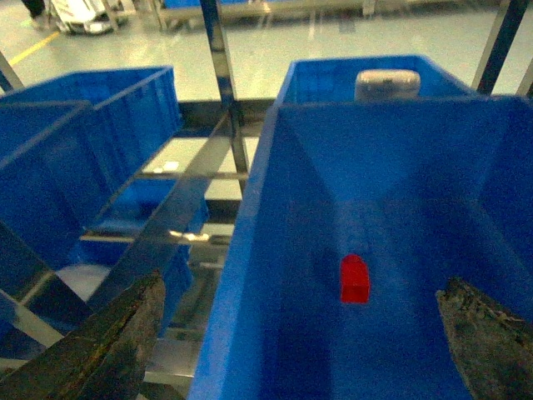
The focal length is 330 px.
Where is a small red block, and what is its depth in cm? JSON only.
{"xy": [355, 279], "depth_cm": 39.5}
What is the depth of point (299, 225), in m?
0.53
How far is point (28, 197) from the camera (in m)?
0.43
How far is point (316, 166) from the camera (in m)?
0.54
